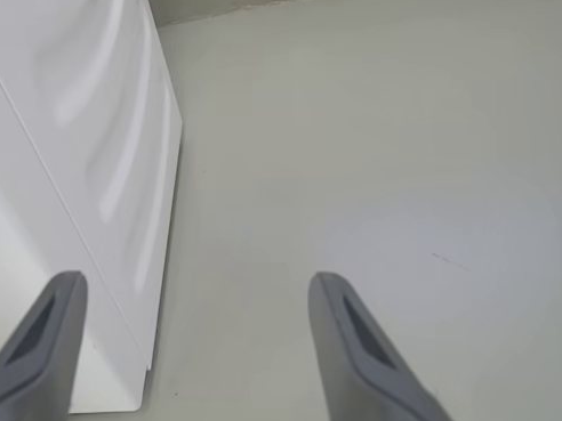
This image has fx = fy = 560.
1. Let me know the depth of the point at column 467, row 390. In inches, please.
That's 17.7 inches.
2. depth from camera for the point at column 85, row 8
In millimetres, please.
Maybe 392 millimetres.
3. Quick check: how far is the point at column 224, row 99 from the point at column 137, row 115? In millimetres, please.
Roughly 273 millimetres in a straight line.
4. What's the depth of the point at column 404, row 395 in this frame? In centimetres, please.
I'd say 8.0 centimetres.
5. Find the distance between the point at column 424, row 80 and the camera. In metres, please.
The depth is 0.730 metres.
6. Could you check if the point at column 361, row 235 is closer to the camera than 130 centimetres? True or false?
true
